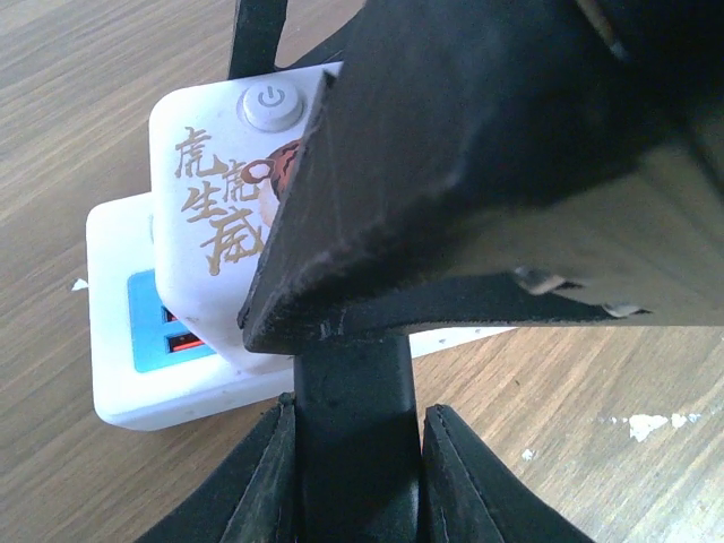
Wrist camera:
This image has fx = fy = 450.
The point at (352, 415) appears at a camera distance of 8.9 cm.
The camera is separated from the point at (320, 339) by 8.3 cm.
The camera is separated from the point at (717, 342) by 16.4 cm.
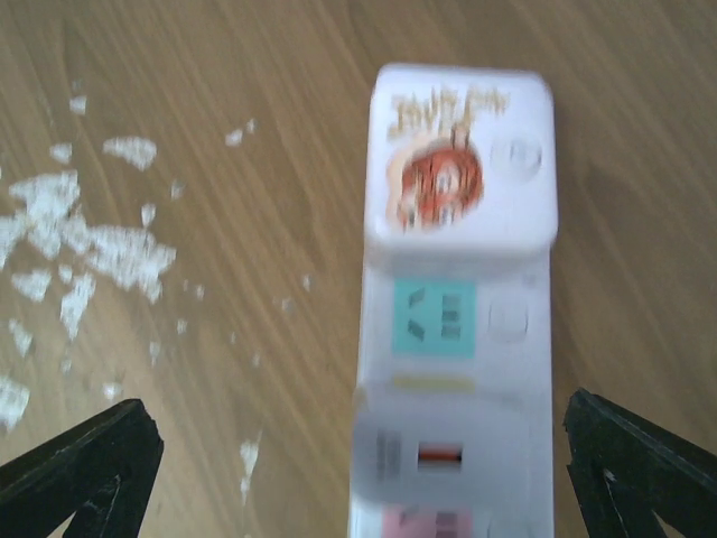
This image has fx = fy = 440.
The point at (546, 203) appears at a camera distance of 12.6 cm.
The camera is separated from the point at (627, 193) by 22.3 cm.
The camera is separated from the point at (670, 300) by 21.3 cm.
